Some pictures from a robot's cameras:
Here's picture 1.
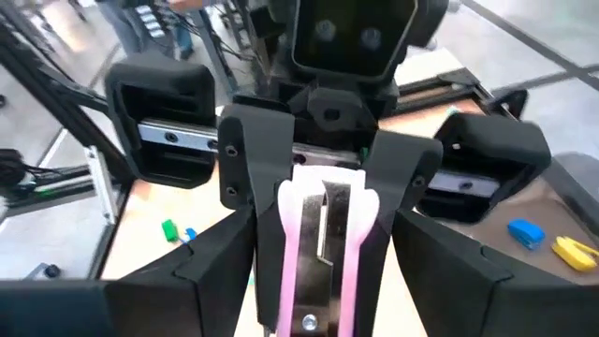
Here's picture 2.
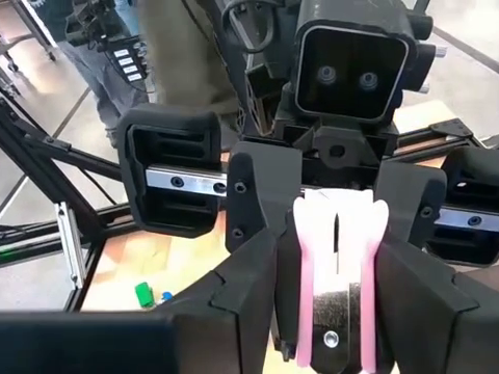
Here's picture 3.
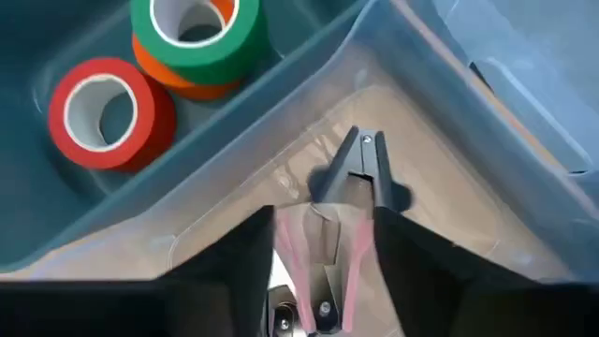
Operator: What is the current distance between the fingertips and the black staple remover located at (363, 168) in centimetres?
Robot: 5.6 cm
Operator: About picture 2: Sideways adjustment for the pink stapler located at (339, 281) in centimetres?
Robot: 0.2 cm right
